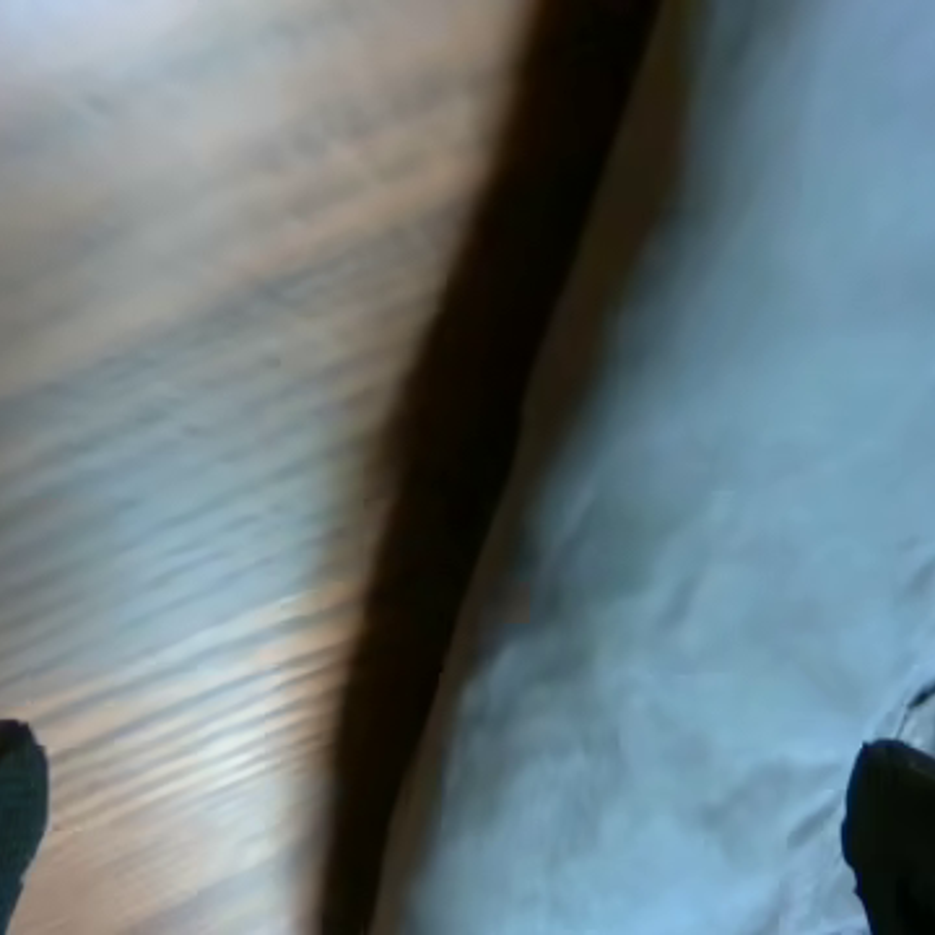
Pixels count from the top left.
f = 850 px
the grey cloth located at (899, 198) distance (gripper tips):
11.5cm
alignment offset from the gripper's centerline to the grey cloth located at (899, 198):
7.4cm to the right, 5.2cm up
